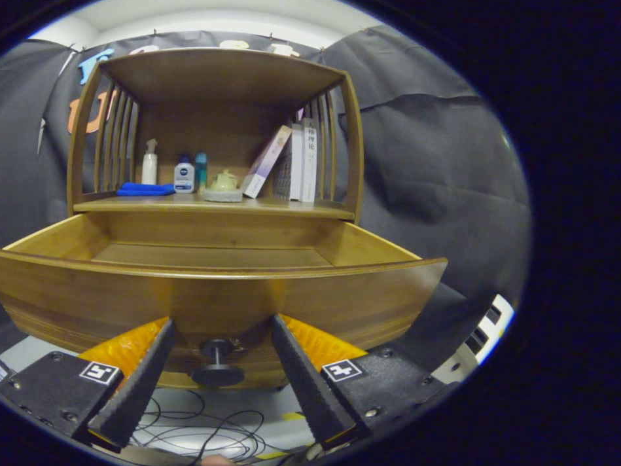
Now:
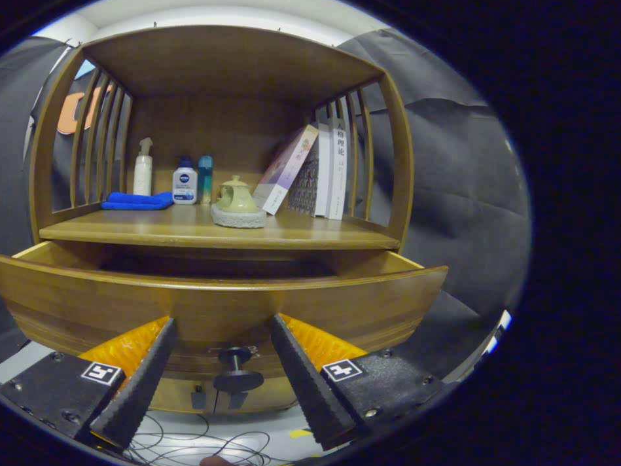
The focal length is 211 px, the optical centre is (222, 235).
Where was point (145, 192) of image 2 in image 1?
[151, 183]
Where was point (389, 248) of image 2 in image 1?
[344, 218]
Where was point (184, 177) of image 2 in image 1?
[183, 171]
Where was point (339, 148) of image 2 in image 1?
[310, 143]
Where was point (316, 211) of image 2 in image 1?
[291, 196]
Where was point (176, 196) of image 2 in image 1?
[177, 186]
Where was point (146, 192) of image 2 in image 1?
[152, 182]
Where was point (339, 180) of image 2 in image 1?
[309, 169]
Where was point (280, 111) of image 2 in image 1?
[264, 114]
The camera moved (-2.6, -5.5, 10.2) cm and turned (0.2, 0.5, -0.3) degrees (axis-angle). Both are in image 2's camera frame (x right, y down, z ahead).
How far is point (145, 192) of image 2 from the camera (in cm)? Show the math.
Same point in image 1: (151, 183)
Lens distortion: too large to triangulate
Estimated depth ≈ 48.1 cm
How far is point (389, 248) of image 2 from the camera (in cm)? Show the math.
Same point in image 1: (344, 218)
Lens distortion: too large to triangulate
Estimated depth ≈ 23.7 cm
